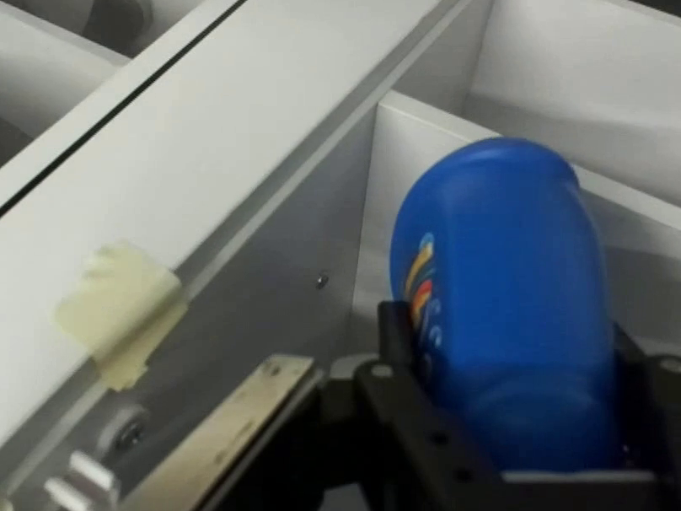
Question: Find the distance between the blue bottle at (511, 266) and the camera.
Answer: Somewhere near 13.8cm.

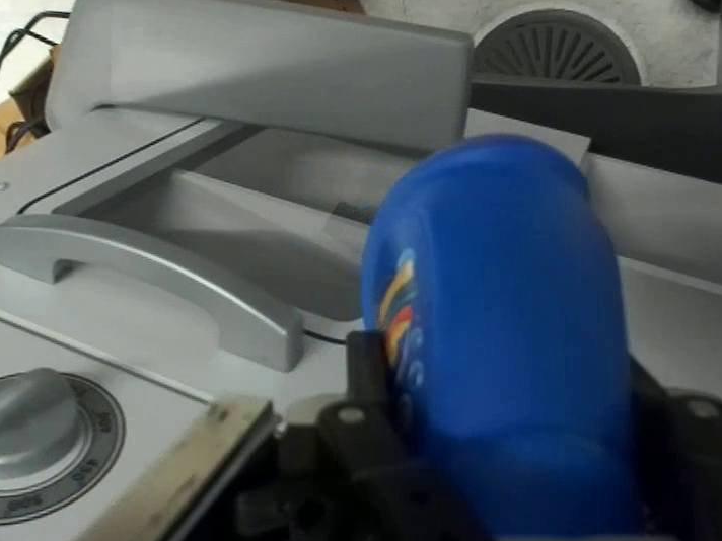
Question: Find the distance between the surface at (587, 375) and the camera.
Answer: Somewhere near 13.3cm.

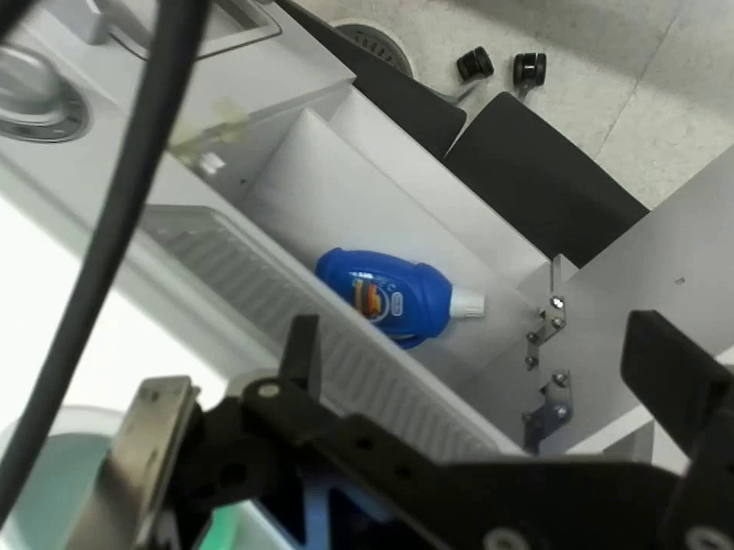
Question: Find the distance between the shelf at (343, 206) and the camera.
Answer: Somewhere near 43.8cm.

